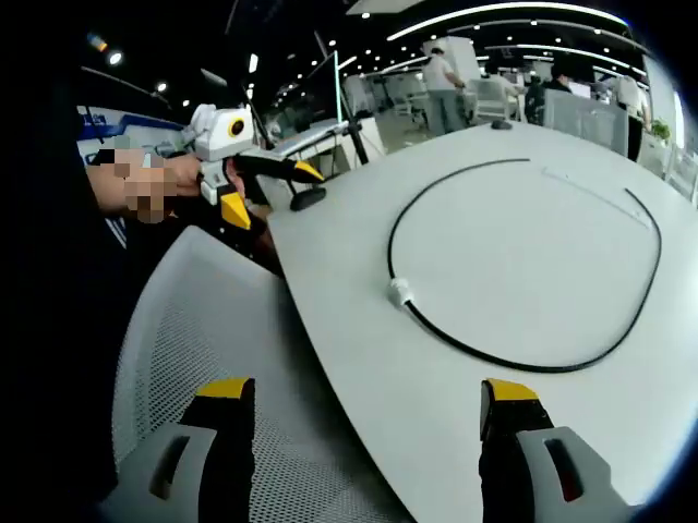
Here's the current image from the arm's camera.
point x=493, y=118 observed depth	1.975 m
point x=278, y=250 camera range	0.424 m
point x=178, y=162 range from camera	0.211 m
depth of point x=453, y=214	0.340 m
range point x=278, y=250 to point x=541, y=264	0.431 m
